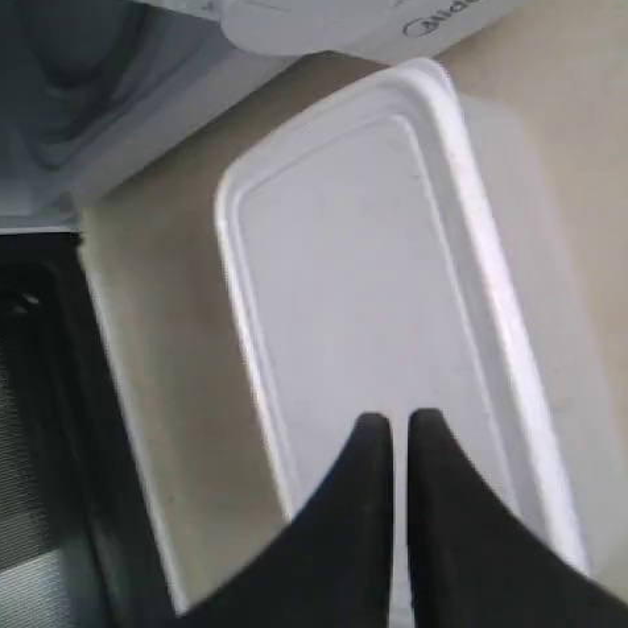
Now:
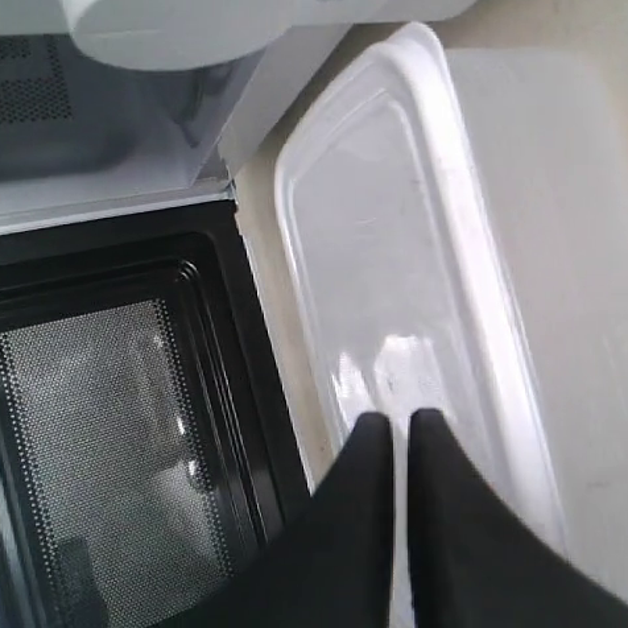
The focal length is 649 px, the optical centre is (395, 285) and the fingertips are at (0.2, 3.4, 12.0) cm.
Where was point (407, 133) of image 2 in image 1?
[410, 139]
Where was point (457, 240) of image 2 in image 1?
[468, 222]
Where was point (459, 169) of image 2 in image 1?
[467, 164]
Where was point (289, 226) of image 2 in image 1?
[230, 231]
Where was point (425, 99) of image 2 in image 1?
[437, 111]
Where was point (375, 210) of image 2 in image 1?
[360, 206]
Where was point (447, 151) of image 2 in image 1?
[457, 150]
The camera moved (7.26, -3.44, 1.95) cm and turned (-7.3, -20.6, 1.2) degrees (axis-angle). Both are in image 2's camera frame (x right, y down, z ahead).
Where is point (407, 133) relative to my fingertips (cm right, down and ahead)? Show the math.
Same point in image 1: (410, 139)
Lens distortion: small
With the camera's turn undone = (410, 139) rotated by (7.3, 20.6, -1.2) degrees = (658, 30)
Parallax in x = 658 - 407 = 251 px
Pixels from centre = 658 - 395 = 263 px
Depth = (focal length * move right - pixels from centre * move ahead) / parallax = (649 * 7.26 - 263 * 1.95) / 251 = (4711.74 - 512.85) / 251 = 4198.89 / 251 = 16.7 cm
Right of the camera = (x - centre x) * depth / focal length = (407 - 395) * 16.7 / 649 = 0.3 cm
Down from the camera = (y - centre y) * depth / focal length = (133 - 285) * 16.7 / 649 = -3.9 cm
From the fingertips = (right, down, depth) - fingertips = (0.3, -3.9, 16.7) - (0.2, 3.4, 12.0) = (0.1, -7.3, 4.7) cm
If I closed now, would that point be between the fingertips? no
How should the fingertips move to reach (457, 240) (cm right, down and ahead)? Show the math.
Same point in image 1: (468, 222)
Lens distortion: small
With the camera's turn undone = (468, 222) rotated by (7.3, 20.6, -1.2) degrees = (729, 119)
Parallax in x = 729 - 457 = 272 px
Pixels from centre = 729 - 395 = 334 px
Depth = (focal length * move right - pixels from centre * move ahead) / parallax = (649 * 7.26 - 334 * 1.95) / 272 = (4711.74 - 651.3) / 272 = 4060.44 / 272 = 14.9 cm
Right of the camera = (x - centre x) * depth / focal length = (457 - 395) * 14.9 / 649 = 1.4 cm
Down from the camera = (y - centre y) * depth / focal length = (240 - 285) * 14.9 / 649 = -1.0 cm
From the fingertips = (right, down, depth) - fingertips = (1.4, -1.0, 14.9) - (0.2, 3.4, 12.0) = (1.2, -4.4, 2.9) cm
If I closed now, would that point be between the fingertips? no
